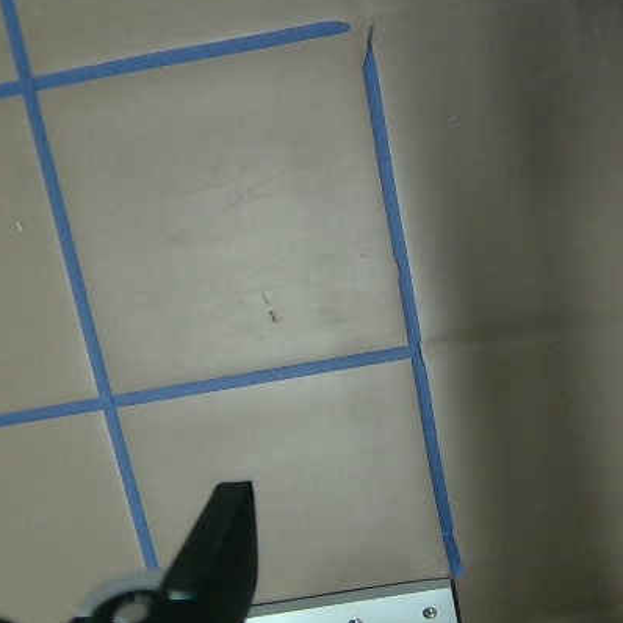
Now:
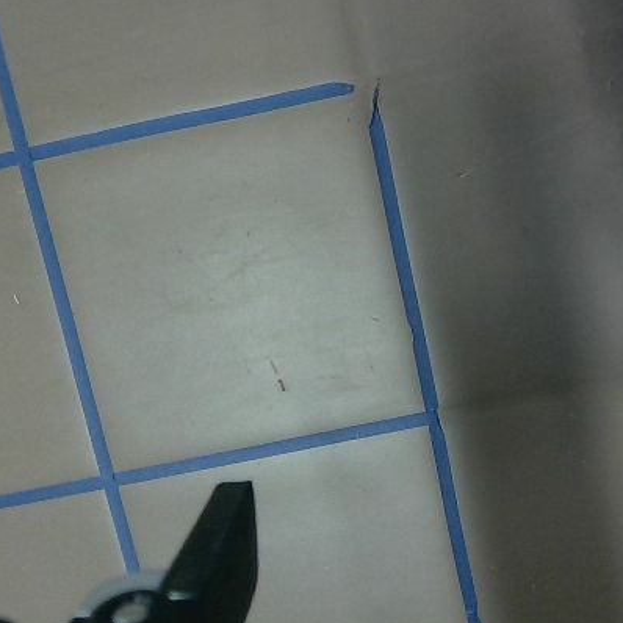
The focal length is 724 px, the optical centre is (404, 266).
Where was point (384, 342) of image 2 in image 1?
[372, 277]
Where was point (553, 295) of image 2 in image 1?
[537, 237]
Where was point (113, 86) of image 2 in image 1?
[113, 19]
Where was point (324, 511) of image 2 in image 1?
[311, 436]
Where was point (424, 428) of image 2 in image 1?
[407, 360]
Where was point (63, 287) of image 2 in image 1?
[64, 215]
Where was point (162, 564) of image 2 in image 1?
[157, 481]
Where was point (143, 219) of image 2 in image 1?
[141, 151]
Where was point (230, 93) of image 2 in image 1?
[228, 28]
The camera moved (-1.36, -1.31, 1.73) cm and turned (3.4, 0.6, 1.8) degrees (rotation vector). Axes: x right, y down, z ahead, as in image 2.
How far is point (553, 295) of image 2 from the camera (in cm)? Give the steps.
Same point in image 1: (537, 237)
Lens distortion: small
Without the rotation = (537, 237) rotated by (-3.4, -0.6, -1.8) degrees = (529, 276)
Parallax in x = 529 - 553 = -24 px
Pixels from centre = 529 - 404 = 125 px
Depth = (focal length * move right - pixels from centre * move ahead) / parallax = (724 * (-1.36) - 125 * 1.73) / (-24) = (-984.64 - 216.25) / (-24) = -1200.89 / (-24) = 50.0 cm
